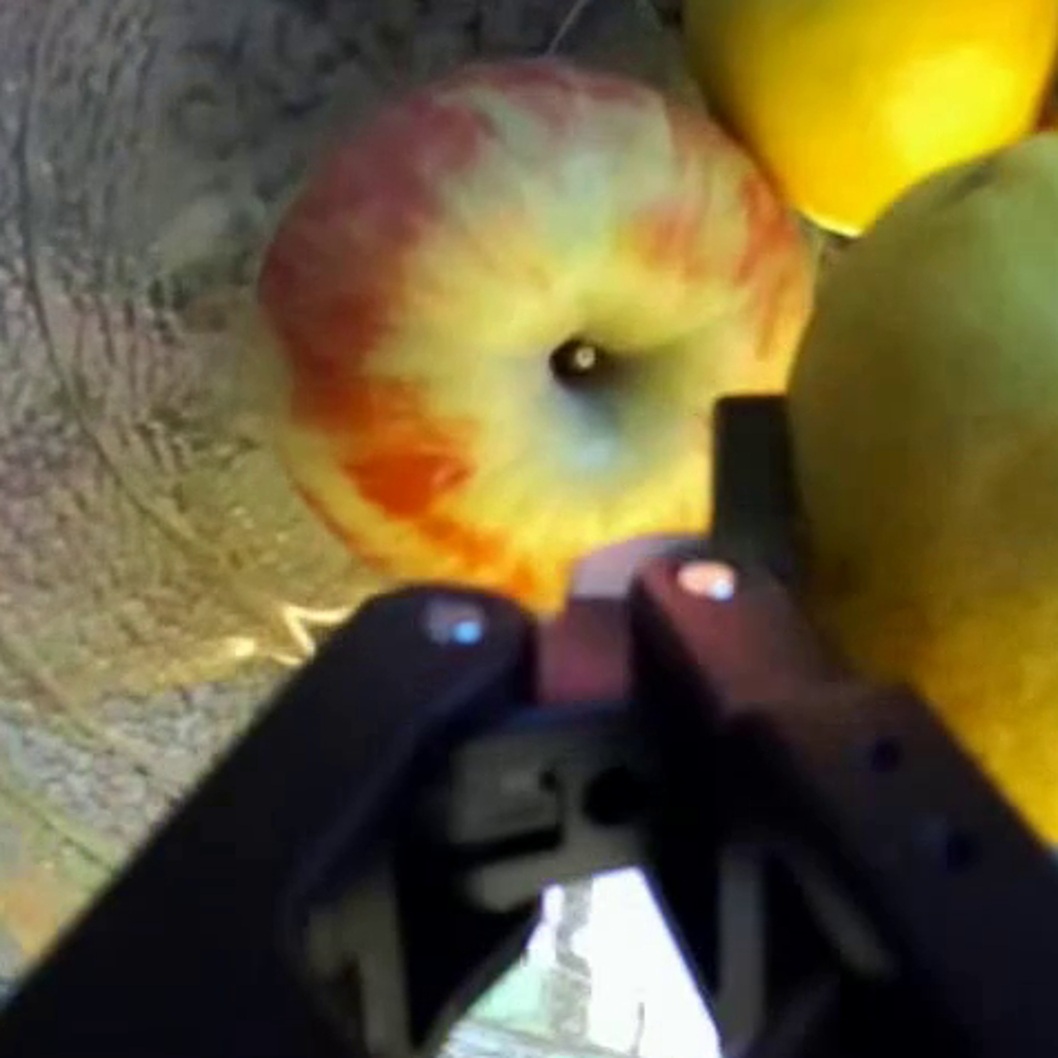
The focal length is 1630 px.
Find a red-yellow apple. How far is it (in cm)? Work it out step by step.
Location: (536, 318)
Endpoints: (371, 565), (660, 88)
Size in the image = √((660 - 371)² + (565 - 88)²) = 558 px
Actual size ≈ 7.8 cm
Distance from the camera = focal length · actual size / size in the image = 1630 · 7.8 / 558 = 22.8 cm
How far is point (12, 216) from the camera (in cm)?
23.7
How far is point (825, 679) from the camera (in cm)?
10.9
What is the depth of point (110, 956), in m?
0.085
